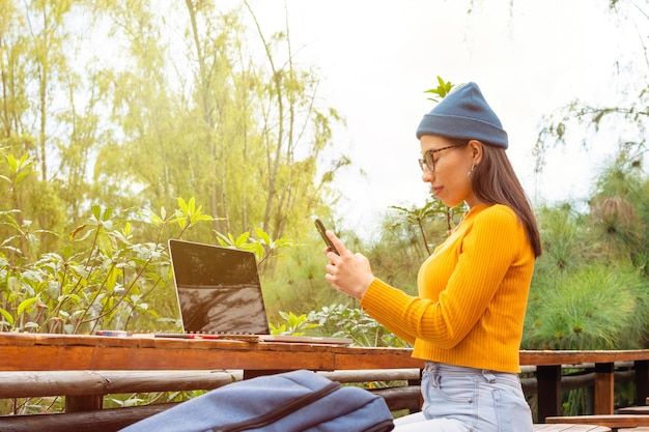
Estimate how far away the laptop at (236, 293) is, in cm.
162.4
